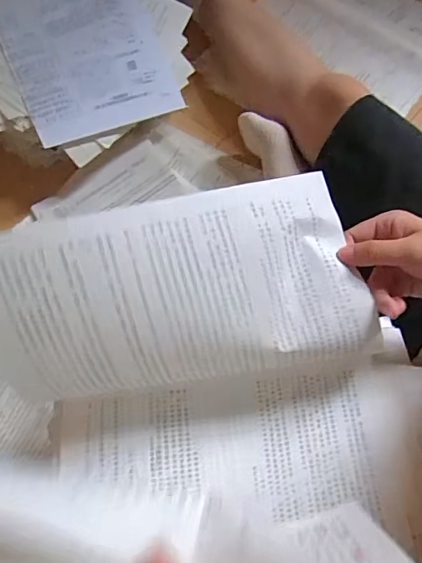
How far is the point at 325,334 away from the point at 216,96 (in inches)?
18.30

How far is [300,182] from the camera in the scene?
1.142 feet

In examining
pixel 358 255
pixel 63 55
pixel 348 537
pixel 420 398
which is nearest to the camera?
pixel 348 537

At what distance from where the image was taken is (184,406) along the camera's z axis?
38.8 cm

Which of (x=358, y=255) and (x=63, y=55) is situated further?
(x=63, y=55)

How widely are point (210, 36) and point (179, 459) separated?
0.586 meters

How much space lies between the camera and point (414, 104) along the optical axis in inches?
24.87

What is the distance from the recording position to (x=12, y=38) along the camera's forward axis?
0.636 m

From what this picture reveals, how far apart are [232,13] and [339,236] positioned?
0.477 meters

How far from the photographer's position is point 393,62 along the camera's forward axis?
24.81 inches

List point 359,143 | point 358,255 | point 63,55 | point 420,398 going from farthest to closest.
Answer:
point 63,55, point 359,143, point 420,398, point 358,255

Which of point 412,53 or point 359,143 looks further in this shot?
point 412,53

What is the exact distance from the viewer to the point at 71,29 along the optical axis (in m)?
0.631

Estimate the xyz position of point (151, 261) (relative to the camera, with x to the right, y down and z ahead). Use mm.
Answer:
(-38, -13, 306)

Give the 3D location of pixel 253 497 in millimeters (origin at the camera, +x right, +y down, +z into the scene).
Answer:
(35, 172, 359)

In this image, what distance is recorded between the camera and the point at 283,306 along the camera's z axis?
0.330 m

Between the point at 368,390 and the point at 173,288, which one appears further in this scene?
the point at 368,390

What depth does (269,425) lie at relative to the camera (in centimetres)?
38.2

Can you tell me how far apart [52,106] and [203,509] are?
55.0 centimetres

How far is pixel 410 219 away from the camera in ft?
1.116

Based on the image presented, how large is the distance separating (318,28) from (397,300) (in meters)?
0.514

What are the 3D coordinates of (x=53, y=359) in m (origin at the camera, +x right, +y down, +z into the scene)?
(-0.104, 0.052, 0.314)

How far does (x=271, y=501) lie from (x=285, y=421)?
0.208 ft
